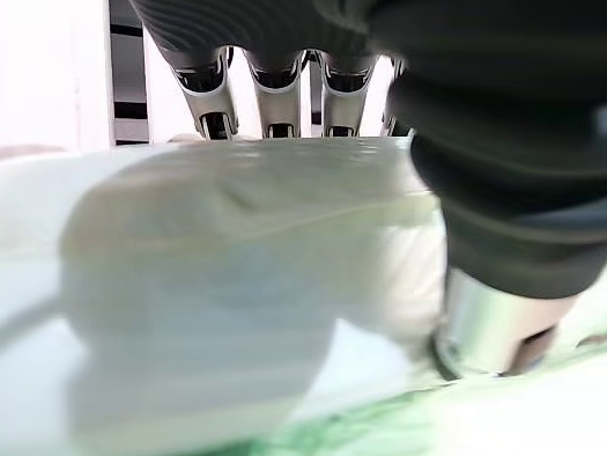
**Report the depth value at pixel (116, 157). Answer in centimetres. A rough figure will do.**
8

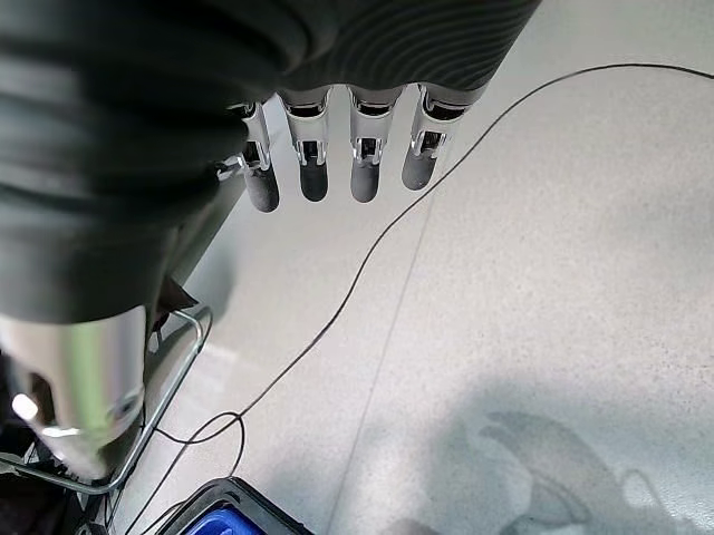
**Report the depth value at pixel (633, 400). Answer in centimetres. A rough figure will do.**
44

